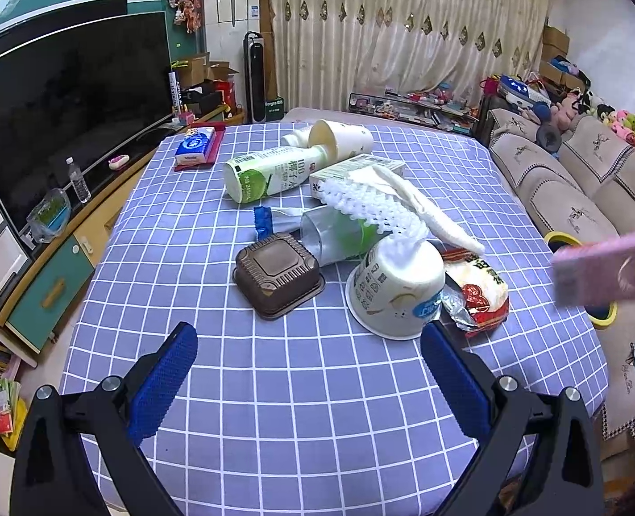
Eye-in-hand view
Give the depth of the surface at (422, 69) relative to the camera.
218.2 centimeters.
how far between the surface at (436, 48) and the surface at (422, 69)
29.6 centimeters.
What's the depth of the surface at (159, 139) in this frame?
135.1 centimeters.
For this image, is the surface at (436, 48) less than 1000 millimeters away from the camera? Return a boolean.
False
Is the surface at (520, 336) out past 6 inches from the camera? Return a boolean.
True
